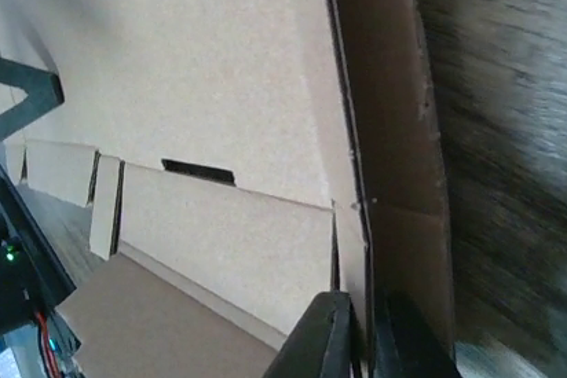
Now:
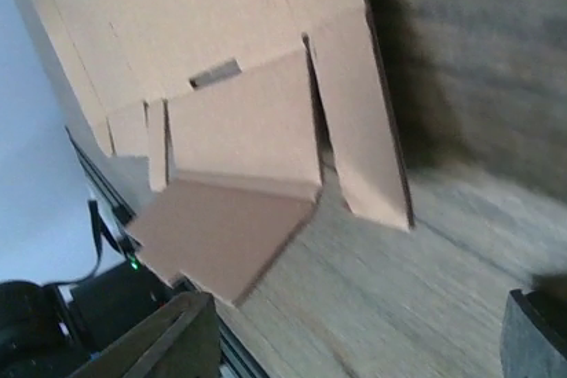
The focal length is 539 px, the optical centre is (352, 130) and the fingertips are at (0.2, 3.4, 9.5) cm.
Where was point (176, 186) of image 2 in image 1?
[124, 264]
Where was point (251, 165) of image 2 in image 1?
[232, 288]
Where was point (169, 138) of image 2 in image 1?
[120, 203]
